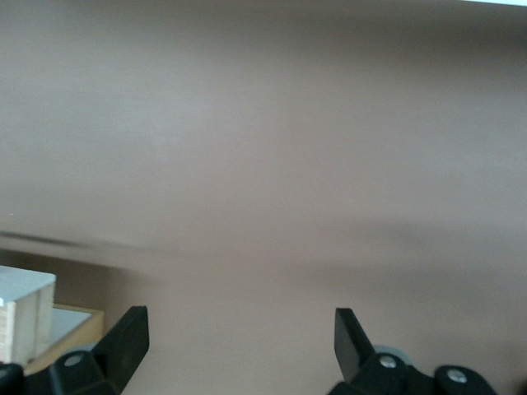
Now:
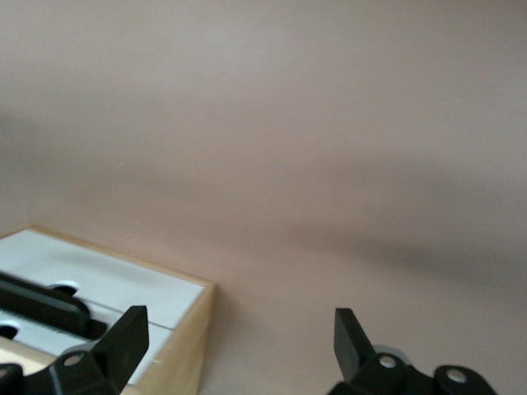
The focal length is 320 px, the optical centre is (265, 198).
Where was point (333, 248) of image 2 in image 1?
[190, 262]
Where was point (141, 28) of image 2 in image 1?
[18, 110]
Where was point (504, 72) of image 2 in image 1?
[273, 119]
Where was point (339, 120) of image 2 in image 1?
[174, 162]
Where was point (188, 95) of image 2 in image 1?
[60, 157]
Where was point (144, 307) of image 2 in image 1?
on the gripper
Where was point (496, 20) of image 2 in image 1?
[259, 88]
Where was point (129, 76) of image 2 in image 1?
[11, 147]
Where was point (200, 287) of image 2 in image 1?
[87, 314]
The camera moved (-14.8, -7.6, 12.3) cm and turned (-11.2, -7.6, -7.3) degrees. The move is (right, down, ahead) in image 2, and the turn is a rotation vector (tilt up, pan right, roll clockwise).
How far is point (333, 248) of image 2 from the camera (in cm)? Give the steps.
In image 1: (190, 262)
Lens distortion: small
Corrected for the turn = (190, 262) rotated by (11.2, 7.6, 7.3) degrees = (231, 191)
Parallax in x = 231 - 333 = -102 px
Pixels from centre = 231 - 265 = -34 px
Depth = (focal length * move right - pixels from centre * move ahead) / parallax = (320 * (-14.8) - (-34) * 12.3) / (-102) = (-4736 - (-418.2)) / (-102) = -4317.8 / (-102) = 42.3 cm
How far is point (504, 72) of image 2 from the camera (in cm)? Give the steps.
In image 1: (273, 119)
Lens distortion: small
Corrected for the turn = (273, 119) rotated by (11.2, 7.6, 7.3) degrees = (333, 51)
Parallax in x = 333 - 504 = -171 px
Pixels from centre = 333 - 265 = 68 px
Depth = (focal length * move right - pixels from centre * move ahead) / parallax = (320 * (-14.8) - 68 * 12.3) / (-171) = (-4736 - 836.4) / (-171) = -5572.4 / (-171) = 32.6 cm
